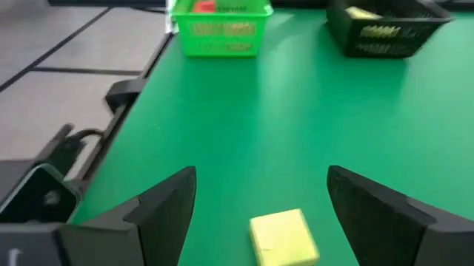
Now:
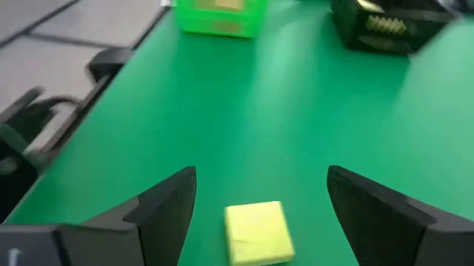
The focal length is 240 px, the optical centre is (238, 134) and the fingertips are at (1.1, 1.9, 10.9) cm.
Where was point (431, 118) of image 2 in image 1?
[435, 115]
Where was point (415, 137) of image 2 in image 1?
[419, 135]
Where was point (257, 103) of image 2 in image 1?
[264, 115]
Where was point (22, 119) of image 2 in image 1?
[60, 152]
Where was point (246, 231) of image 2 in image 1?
[271, 240]
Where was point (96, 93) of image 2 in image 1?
[116, 122]
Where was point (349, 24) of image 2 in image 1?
[345, 34]
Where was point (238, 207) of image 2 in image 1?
[262, 218]
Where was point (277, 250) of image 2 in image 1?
[302, 255]
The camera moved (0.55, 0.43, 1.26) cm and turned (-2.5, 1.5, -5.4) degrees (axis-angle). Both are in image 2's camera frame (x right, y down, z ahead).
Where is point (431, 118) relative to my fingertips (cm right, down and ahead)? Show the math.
Match in image 1: (435, 115)
Lens distortion: small
Without the rotation = (435, 115) rotated by (2.5, -1.5, 5.4) degrees = (427, 123)
Parallax in y = 123 - 118 = 5 px, too small to triangulate
Depth ≈ 22.0 cm
Right of the camera ≈ 17.9 cm
Down from the camera ≈ -1.4 cm
From the fingertips = (right, down, depth) - fingertips = (17.9, -1.4, 22.0) - (1.1, 1.9, 10.9) = (16.8, -3.3, 11.1) cm
Would the fingertips close on that exact spot? no
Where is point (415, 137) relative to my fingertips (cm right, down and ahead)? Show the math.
Match in image 1: (419, 135)
Lens distortion: small
Without the rotation = (419, 135) rotated by (2.5, -1.5, 5.4) degrees = (409, 141)
Parallax in x = 409 - 415 = -6 px, too small to triangulate
Depth ≈ 20.2 cm
Right of the camera ≈ 15.1 cm
Down from the camera ≈ 0.2 cm
From the fingertips = (right, down, depth) - fingertips = (15.1, 0.2, 20.2) - (1.1, 1.9, 10.9) = (14.0, -1.7, 9.3) cm
Would the fingertips close on that exact spot? no
